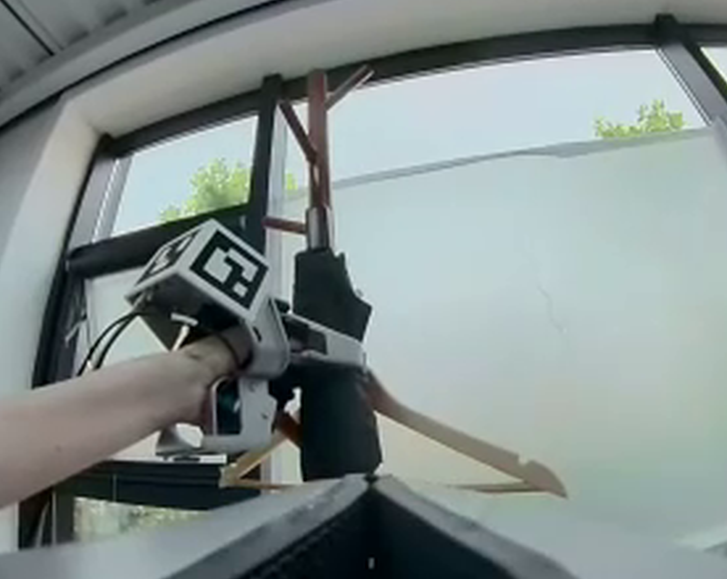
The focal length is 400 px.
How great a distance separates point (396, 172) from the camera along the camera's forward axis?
1278 mm

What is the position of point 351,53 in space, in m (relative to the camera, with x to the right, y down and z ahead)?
(-0.052, -0.944, 1.440)

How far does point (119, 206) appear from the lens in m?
1.608

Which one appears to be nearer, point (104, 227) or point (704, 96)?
point (704, 96)

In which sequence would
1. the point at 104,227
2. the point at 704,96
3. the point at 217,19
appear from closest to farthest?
the point at 704,96
the point at 217,19
the point at 104,227

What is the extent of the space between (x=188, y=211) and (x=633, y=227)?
1.554 meters

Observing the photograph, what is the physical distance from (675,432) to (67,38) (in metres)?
2.737

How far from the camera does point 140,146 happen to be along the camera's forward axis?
165.7 cm

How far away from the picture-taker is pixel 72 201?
4.757 ft

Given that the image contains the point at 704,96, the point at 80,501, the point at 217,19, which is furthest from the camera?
the point at 217,19

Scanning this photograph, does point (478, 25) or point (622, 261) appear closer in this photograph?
point (622, 261)

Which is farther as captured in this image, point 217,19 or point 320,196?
point 217,19

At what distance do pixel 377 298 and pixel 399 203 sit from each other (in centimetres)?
32.3

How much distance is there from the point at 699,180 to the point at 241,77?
174.8 centimetres

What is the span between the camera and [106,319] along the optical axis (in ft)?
4.509

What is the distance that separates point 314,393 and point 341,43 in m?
1.480

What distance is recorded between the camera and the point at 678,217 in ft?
3.208

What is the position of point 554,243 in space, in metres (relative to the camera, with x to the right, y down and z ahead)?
(0.546, -0.130, 1.057)

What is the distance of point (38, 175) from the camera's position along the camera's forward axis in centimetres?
129.0

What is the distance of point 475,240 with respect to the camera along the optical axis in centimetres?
112.3

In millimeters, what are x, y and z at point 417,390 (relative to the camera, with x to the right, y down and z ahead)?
(141, 266, 1013)

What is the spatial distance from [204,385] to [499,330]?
2.919 ft

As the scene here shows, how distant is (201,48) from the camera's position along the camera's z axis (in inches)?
53.33
